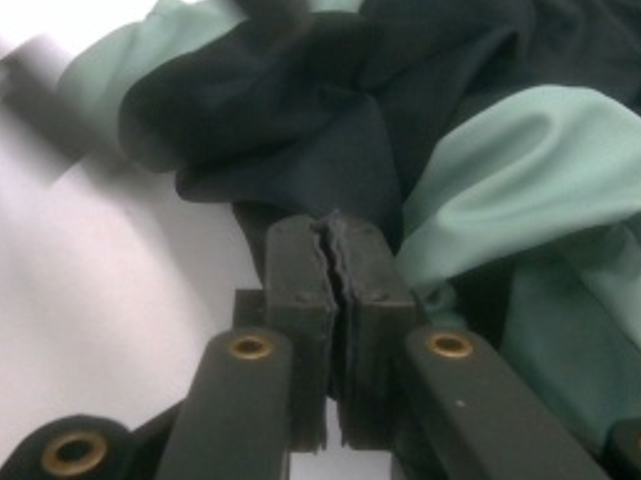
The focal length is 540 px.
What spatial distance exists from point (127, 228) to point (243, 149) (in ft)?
0.252

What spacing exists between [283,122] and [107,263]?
98mm

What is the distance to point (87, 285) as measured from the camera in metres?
0.209

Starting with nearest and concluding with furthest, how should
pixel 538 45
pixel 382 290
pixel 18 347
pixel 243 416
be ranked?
pixel 243 416 < pixel 382 290 < pixel 18 347 < pixel 538 45

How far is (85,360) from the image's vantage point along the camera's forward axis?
19.4cm

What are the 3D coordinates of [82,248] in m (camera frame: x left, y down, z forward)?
(0.099, 0.004, 0.217)

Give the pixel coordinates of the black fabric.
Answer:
[293, 112]

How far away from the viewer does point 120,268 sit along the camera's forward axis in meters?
0.212

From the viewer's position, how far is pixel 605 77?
0.258 metres

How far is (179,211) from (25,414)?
9.6 cm

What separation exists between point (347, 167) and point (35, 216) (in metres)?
0.144

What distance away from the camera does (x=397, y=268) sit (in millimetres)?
88

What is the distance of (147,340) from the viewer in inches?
7.80

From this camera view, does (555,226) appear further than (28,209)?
No

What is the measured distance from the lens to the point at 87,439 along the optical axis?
56mm

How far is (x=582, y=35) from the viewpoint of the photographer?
26.6 centimetres

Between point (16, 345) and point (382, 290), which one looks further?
point (16, 345)

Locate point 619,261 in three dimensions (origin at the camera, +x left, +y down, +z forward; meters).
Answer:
(-0.060, 0.004, 0.115)
